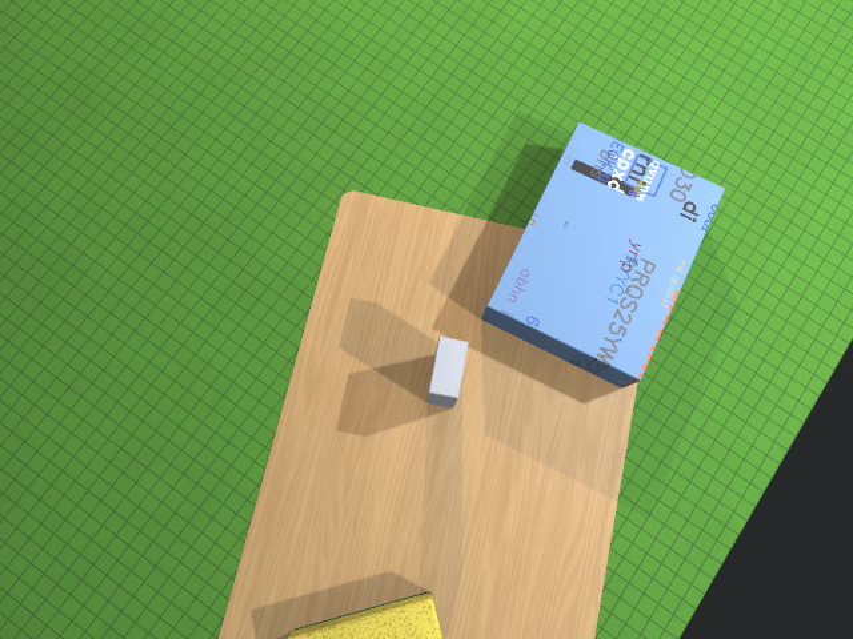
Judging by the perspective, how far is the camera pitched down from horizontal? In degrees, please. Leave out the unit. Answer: 78
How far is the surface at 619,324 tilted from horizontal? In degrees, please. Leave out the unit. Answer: 0
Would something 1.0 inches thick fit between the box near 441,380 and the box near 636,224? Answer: yes
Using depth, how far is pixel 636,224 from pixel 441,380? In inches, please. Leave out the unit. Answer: 8.3
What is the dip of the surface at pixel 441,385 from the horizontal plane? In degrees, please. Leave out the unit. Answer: 0
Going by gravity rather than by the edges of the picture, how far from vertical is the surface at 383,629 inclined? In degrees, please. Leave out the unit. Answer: 90
